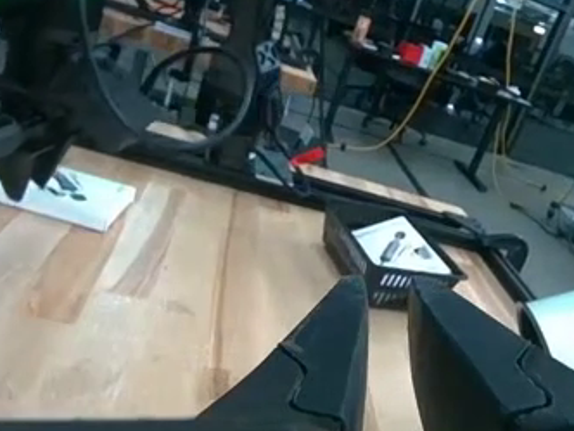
What's the range from the camera to point [386, 234]? Reply in plain English. Answer: Point [386, 234] sits about 588 millimetres away.
For this image, is the camera closer to point [242, 343] or not, when compared with point [376, 52]? Reply YES or NO. Answer: YES
Could you tell me how far apart point [376, 52] and point [242, 343] really are? Reply in plain English. Answer: 3913 millimetres or so.
How far into the scene is point [101, 99], counting from the camera? Reply in plain English. Answer: Around 411 millimetres.
Need to know the nearer one: point [357, 302] or point [440, 12]. Reply in plain English. Answer: Pretty sure it's point [357, 302].
